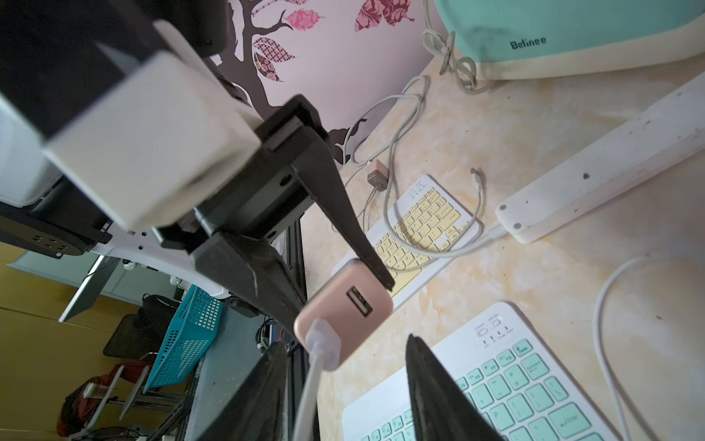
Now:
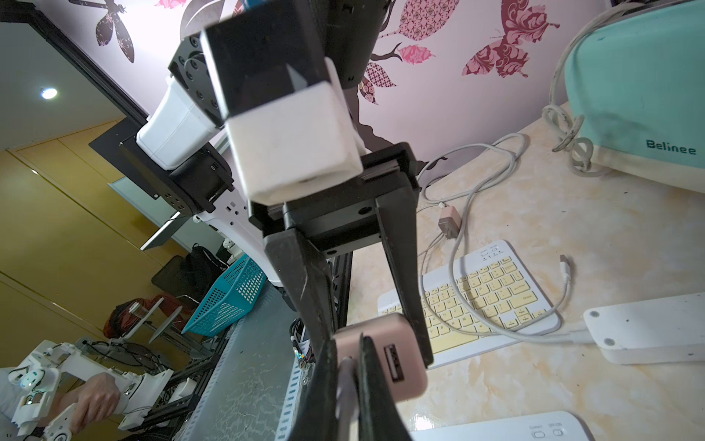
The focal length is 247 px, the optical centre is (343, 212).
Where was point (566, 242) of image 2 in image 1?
[473, 157]
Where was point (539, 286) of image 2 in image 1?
[460, 203]
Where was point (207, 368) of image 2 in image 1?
[182, 416]
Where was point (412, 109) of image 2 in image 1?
[318, 78]
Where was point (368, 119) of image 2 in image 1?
[278, 99]
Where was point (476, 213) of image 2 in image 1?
[400, 159]
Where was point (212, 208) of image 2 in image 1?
[107, 238]
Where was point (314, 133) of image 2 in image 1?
moved
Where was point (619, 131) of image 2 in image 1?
[489, 41]
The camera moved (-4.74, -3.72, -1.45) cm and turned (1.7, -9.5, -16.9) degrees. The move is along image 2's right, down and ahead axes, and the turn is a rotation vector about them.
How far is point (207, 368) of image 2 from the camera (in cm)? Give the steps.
Same point in image 1: (182, 416)
Lens distortion: small, but non-square pixels can throw off triangulation
Depth by eye ≈ 77.6 cm
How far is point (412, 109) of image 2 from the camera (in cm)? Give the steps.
Same point in image 1: (318, 78)
Lens distortion: small, but non-square pixels can throw off triangulation
Depth by eye ≈ 62.9 cm
